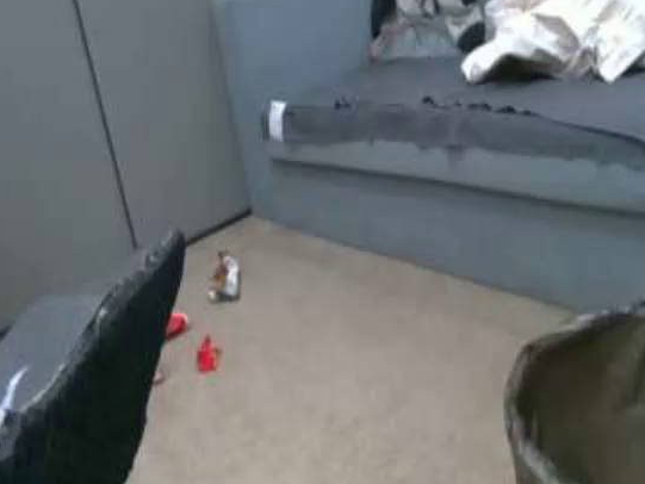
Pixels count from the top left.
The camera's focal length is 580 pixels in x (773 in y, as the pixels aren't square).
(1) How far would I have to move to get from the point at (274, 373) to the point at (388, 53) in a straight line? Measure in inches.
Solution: 39.5 inches
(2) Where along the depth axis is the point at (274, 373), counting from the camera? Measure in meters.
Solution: 1.179 meters
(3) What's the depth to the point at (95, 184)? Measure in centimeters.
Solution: 177.2 centimeters
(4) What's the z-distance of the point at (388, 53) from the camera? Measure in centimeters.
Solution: 188.2 centimeters
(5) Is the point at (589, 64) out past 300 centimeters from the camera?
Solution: Nope
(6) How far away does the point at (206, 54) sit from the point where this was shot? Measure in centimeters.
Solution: 191.3 centimeters
